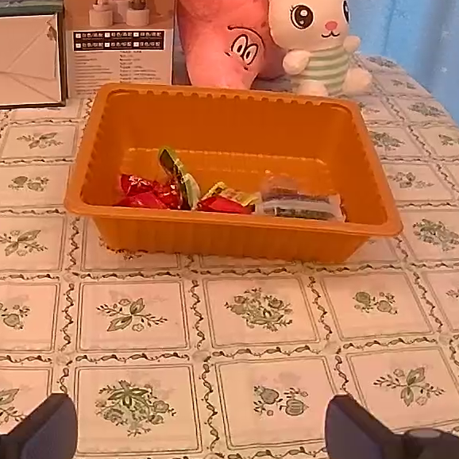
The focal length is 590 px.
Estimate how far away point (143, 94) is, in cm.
60.2
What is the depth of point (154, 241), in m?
0.504
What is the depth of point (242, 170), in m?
0.619
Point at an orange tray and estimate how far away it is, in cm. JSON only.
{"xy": [237, 137], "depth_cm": 62.7}
